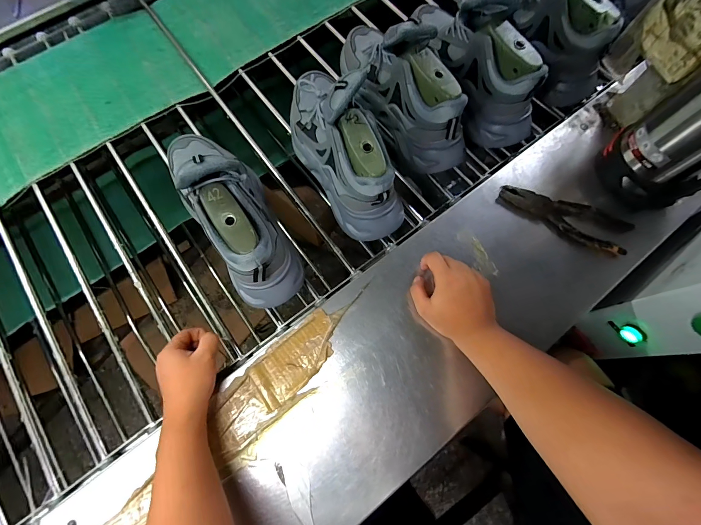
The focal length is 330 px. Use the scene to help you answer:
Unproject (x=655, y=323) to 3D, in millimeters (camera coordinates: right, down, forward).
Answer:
(448, 90, 482)

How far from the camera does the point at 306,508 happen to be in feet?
1.283

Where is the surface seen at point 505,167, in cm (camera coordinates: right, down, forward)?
(25.5, -15.5, 53.8)

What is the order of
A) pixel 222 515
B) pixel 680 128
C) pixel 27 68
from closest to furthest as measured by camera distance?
pixel 222 515 < pixel 680 128 < pixel 27 68

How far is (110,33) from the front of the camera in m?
0.690

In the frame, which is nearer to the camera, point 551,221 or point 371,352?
point 371,352

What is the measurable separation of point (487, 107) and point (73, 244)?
1.003 m

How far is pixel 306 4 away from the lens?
69.9 centimetres

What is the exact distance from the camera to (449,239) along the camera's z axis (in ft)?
1.627

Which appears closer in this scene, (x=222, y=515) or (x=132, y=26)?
(x=222, y=515)

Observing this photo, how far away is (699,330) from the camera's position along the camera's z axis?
1.313 ft

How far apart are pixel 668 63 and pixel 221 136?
1007mm

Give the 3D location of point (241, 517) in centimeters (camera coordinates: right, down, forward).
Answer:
(-13.3, 31.0, 39.7)

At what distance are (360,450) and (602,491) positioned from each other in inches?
10.26

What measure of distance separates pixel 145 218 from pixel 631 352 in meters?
1.127

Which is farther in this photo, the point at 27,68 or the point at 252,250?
the point at 27,68

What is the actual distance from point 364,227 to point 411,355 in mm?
199

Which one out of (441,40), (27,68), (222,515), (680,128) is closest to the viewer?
(222,515)

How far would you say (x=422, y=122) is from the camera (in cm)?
49.9

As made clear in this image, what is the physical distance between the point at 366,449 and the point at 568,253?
1.307 feet

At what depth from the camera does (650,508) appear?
0.198 metres

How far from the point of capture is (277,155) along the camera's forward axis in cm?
96.0

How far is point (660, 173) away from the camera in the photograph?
1.495 feet
